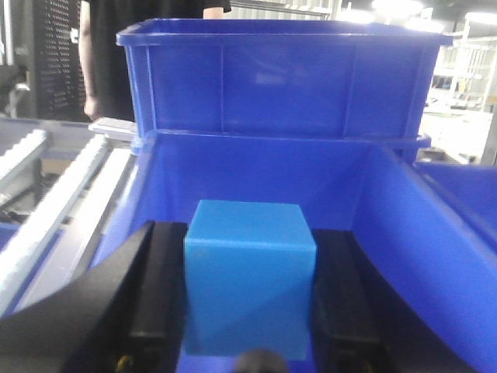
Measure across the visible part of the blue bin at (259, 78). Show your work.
Actual size: about 43.6 cm
Edges: (130, 76), (429, 81)
Apparent size = sqrt((429 - 130)^2 + (81 - 76)^2) = 299 px
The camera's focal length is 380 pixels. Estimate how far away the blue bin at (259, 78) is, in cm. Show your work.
Depth = focal length * actual size / apparent size = 380 * 43.6 / 299 = 55.4 cm
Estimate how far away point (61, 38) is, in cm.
215.6
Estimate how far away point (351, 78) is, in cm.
56.4
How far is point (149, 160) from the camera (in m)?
0.484
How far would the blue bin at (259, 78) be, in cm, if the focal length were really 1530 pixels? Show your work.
Depth = focal length * actual size / apparent size = 1530 * 43.6 / 299 = 223.1 cm
